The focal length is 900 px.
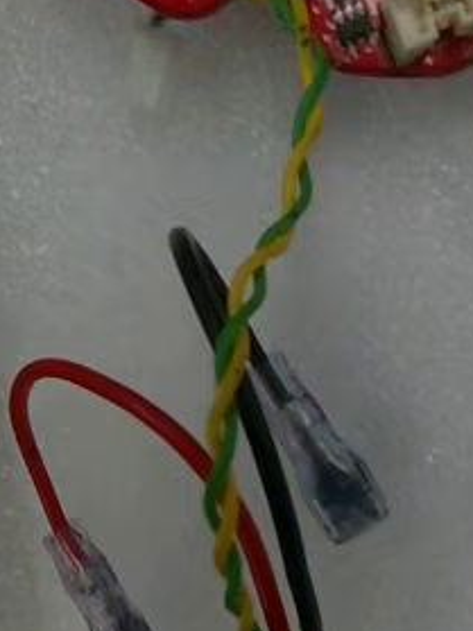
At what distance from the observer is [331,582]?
4.12 inches

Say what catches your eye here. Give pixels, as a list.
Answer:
- thin red-and-black cable [279, 611]

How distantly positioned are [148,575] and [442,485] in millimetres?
39

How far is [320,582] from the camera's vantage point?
0.344ft

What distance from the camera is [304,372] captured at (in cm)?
10.1

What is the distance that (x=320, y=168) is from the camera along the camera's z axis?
0.316 feet

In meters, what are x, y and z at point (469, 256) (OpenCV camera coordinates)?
(0.025, -0.006, 0.094)

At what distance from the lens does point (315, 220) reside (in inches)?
3.84

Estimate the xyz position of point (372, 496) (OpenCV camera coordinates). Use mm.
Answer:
(15, 20, 98)

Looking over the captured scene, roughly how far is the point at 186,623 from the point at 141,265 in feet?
0.15

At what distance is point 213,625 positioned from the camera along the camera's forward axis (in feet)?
0.36

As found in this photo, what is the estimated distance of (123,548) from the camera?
0.363ft

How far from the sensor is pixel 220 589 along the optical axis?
0.354 ft

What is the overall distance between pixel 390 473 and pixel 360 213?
0.03 m
